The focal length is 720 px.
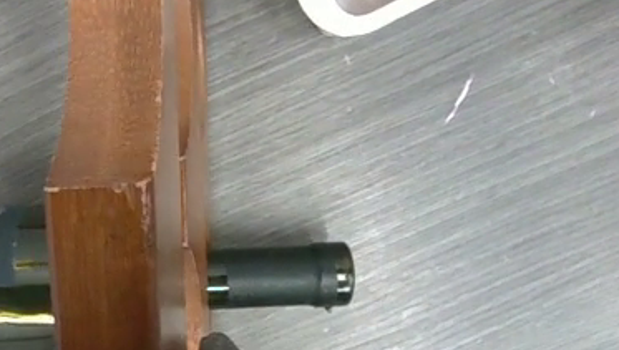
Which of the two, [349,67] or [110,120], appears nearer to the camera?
[110,120]

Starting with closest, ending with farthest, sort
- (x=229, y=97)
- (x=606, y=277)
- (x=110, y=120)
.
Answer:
(x=110, y=120), (x=229, y=97), (x=606, y=277)

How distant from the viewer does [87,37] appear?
0.367 ft

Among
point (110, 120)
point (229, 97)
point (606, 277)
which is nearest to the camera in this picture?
point (110, 120)

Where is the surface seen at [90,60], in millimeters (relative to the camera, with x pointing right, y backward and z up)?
(-34, -111, 18)

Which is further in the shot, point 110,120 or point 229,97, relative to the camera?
point 229,97

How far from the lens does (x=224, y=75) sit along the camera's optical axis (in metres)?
0.352

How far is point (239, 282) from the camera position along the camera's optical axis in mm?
312

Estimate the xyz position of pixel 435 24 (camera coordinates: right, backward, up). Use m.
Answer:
(0.055, -0.361, 0.069)

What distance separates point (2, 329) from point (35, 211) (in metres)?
0.053

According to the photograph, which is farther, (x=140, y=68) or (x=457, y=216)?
(x=457, y=216)

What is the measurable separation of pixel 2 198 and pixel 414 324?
217mm

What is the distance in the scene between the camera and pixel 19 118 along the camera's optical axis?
342mm

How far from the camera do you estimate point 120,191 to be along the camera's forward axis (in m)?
0.096

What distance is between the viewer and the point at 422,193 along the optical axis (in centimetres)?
36.7

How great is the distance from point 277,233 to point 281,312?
41 millimetres

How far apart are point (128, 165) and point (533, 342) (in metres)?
0.321

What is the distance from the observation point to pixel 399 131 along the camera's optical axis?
36.3cm

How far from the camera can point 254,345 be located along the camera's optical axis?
363mm

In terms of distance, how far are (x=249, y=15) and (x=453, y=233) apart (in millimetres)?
144

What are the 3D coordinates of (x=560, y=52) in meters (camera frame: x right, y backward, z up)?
(0.111, -0.369, 0.055)

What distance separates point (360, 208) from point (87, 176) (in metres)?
0.273

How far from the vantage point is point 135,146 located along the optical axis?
0.102 m
